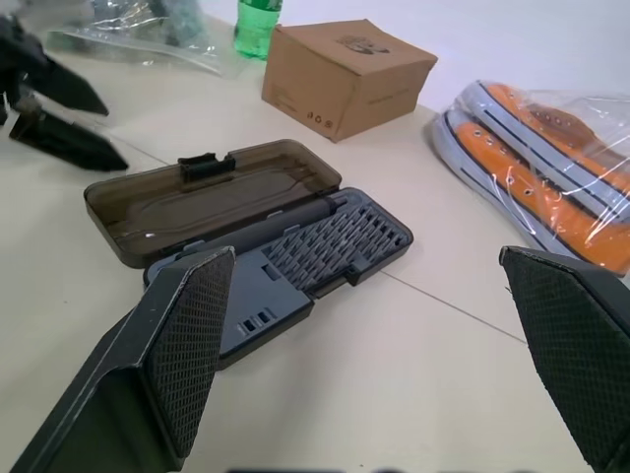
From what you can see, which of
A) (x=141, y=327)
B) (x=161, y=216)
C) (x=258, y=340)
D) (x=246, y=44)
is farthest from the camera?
(x=246, y=44)

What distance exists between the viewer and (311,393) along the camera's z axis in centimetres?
21.6

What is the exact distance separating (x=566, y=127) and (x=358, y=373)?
0.35m

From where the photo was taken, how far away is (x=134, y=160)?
0.34m

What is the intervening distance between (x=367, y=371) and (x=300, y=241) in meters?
0.10

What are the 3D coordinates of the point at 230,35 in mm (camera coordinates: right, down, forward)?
(-127, -314, 613)

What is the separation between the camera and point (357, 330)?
0.26m

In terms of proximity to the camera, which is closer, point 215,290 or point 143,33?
point 215,290

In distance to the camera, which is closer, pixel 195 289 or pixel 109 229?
pixel 195 289

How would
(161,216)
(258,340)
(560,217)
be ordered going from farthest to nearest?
(560,217)
(161,216)
(258,340)

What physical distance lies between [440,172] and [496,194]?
81mm

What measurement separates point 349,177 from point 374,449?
0.905 feet

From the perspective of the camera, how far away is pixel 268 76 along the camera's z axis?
1.511ft

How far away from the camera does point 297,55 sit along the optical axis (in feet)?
1.39

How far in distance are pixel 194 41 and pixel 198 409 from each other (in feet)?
1.81

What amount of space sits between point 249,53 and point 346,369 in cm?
50.4

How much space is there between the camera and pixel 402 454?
0.20 meters

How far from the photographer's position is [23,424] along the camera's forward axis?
17.2cm

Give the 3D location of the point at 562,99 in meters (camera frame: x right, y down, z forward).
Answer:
(0.290, -0.157, 0.447)

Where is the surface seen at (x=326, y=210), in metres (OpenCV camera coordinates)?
(0.012, -0.020, 0.315)

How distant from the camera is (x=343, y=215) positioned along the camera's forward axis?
315mm

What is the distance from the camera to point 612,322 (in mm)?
63

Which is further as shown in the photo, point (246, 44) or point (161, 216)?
point (246, 44)
